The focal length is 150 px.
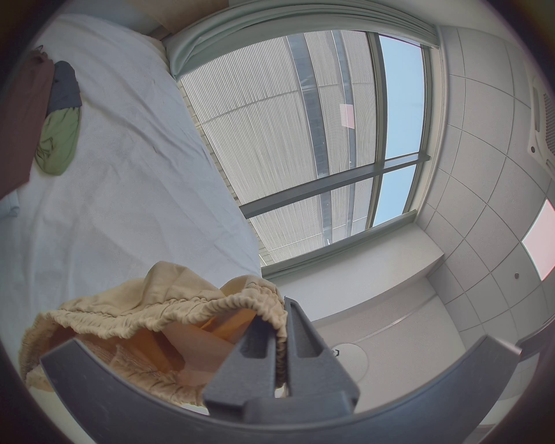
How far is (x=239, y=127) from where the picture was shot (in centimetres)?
104.0

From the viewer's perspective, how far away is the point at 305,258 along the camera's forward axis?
2008mm

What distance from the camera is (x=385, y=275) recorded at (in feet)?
5.607

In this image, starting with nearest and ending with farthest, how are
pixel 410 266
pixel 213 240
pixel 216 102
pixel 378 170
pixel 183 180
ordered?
1. pixel 183 180
2. pixel 213 240
3. pixel 216 102
4. pixel 378 170
5. pixel 410 266

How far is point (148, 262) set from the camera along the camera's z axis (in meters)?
0.302

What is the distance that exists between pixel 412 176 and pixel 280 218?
2.106 m

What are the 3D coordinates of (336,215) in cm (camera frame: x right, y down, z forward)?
(74.7, -8.6, 182.0)

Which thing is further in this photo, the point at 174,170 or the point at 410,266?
the point at 410,266

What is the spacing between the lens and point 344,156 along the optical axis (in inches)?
55.72

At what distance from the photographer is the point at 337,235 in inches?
82.31

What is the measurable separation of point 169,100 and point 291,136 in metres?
0.941

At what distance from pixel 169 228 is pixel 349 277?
2.086 m

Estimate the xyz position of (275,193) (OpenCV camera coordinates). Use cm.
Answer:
(-2.4, -30.1, 155.3)

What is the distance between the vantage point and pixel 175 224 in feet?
1.514

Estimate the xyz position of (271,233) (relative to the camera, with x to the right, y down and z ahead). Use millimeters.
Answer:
(-72, 140, 1785)

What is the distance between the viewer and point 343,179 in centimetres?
146.3

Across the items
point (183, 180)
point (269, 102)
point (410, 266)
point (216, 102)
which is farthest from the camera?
point (410, 266)

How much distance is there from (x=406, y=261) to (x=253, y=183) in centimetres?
235.5

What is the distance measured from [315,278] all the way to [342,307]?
0.531 m

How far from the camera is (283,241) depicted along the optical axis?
6.271 ft

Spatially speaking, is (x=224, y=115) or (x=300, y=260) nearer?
(x=224, y=115)

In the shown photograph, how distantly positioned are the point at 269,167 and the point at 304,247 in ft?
3.969

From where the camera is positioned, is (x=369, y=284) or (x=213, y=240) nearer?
(x=213, y=240)
